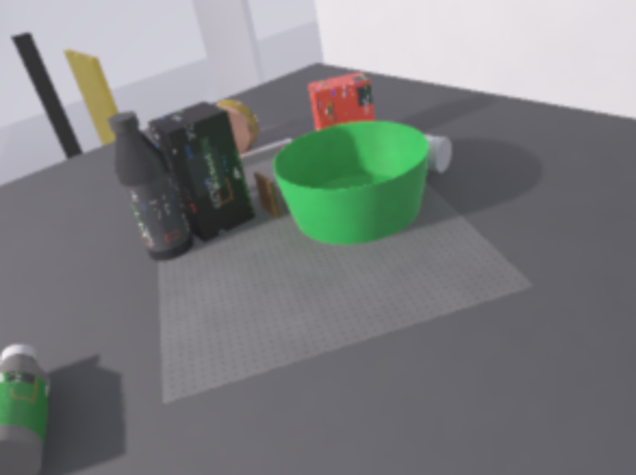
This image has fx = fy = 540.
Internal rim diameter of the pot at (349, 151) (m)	0.179 m
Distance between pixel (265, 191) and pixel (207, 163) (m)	0.085 m
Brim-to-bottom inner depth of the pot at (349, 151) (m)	0.069 m
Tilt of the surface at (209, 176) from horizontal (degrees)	90°
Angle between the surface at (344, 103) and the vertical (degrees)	0°
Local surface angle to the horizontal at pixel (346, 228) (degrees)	77°
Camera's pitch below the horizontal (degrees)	32°
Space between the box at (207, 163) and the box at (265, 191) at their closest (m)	0.018 m
